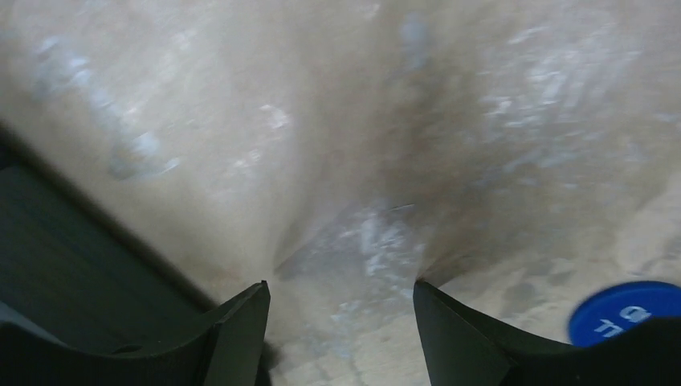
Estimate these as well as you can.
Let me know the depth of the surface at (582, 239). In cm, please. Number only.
12.9
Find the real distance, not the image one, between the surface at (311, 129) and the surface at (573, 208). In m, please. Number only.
0.097
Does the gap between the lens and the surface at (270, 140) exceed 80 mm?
yes
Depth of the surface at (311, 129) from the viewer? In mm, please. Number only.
122
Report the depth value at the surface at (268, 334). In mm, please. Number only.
183
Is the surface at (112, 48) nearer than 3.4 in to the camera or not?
no
